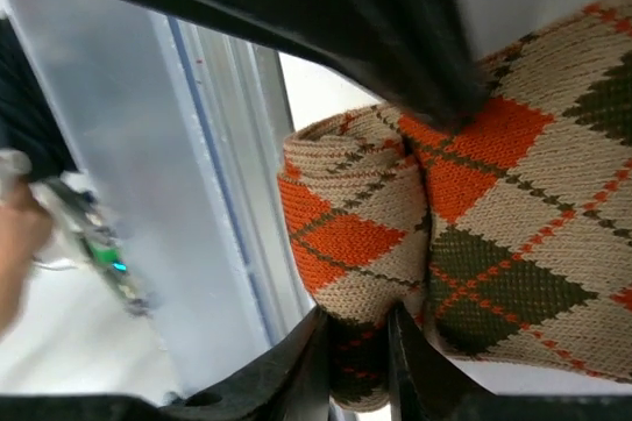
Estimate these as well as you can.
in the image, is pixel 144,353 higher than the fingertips No.
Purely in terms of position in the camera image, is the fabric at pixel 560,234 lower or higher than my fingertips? In the camera image, the fabric at pixel 560,234 appears higher than the fingertips.
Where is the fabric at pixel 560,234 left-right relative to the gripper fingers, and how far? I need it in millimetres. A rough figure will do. Probably 44 mm right.
